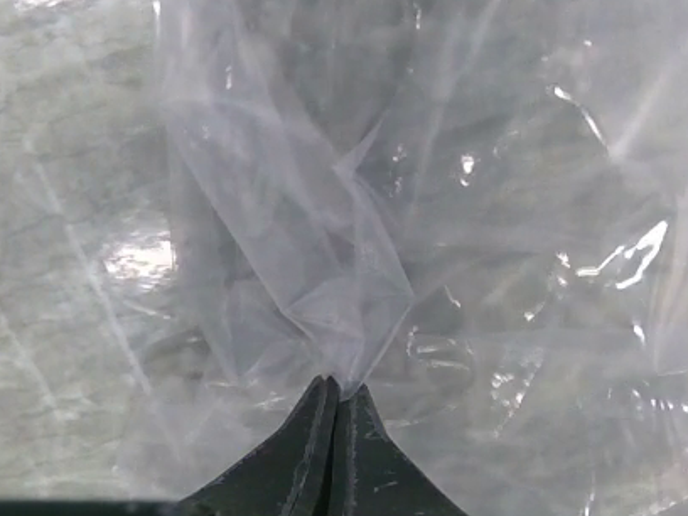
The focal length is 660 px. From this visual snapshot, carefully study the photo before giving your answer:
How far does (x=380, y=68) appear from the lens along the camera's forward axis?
0.140m

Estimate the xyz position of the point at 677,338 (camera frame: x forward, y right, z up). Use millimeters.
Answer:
(178, 92, -22)

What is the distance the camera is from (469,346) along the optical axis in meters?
0.171

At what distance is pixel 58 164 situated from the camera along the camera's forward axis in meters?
0.140

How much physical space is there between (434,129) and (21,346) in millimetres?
107

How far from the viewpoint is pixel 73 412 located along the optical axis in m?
0.163

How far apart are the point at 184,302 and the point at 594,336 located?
0.351 feet

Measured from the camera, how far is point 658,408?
0.613ft

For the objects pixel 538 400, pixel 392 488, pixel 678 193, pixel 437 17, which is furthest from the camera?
pixel 538 400

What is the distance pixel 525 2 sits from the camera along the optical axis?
13.9cm

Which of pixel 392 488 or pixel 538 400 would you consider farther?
pixel 538 400

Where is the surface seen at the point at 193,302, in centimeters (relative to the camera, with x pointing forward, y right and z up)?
(15.6, -3.5, -1.1)

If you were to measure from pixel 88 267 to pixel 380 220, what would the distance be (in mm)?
66

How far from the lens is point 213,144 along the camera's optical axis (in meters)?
0.143

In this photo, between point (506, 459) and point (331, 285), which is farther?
point (506, 459)

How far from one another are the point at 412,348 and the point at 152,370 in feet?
0.214

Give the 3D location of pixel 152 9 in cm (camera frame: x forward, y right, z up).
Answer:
(13.1, -3.6, 4.7)

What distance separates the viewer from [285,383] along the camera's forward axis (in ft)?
0.548

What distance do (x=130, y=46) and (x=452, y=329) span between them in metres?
0.098

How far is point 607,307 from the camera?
0.171 meters

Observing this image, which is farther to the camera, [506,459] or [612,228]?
[506,459]

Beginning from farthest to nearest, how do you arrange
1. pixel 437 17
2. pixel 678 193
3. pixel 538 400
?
pixel 538 400
pixel 678 193
pixel 437 17

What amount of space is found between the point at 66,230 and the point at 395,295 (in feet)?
0.248
